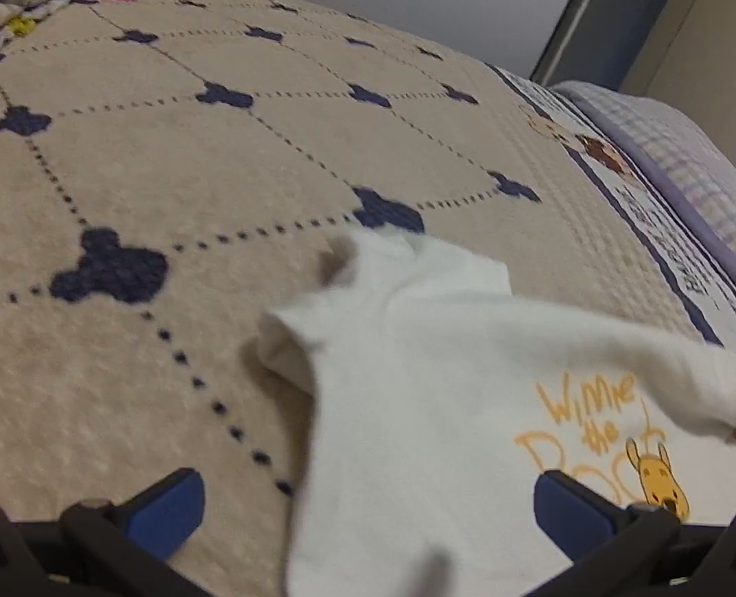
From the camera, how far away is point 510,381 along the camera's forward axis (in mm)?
239

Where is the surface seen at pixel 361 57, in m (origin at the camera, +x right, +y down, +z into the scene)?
(-0.010, -0.377, 0.736)

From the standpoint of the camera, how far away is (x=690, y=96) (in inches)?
73.35

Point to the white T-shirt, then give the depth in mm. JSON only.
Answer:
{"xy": [442, 417], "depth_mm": 209}

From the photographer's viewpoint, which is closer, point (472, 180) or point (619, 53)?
point (472, 180)

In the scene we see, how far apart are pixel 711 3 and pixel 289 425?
2.665 meters

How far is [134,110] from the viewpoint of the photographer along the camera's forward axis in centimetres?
38.9

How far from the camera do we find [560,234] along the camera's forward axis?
473 millimetres

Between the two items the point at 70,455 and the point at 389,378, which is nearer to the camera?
the point at 70,455

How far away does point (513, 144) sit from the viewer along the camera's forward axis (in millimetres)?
650

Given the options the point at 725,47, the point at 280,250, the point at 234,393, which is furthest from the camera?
the point at 725,47

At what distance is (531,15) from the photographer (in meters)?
1.466

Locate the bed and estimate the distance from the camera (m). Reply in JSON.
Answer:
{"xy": [112, 157], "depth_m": 0.323}

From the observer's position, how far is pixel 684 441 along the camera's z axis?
0.877ft

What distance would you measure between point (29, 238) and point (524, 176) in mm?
505

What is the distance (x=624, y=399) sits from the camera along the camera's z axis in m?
0.265

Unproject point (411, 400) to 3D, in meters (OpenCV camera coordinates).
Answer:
(0.018, 0.042, 0.206)

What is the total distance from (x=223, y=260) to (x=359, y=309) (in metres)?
0.097

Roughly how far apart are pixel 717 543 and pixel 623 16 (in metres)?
3.984
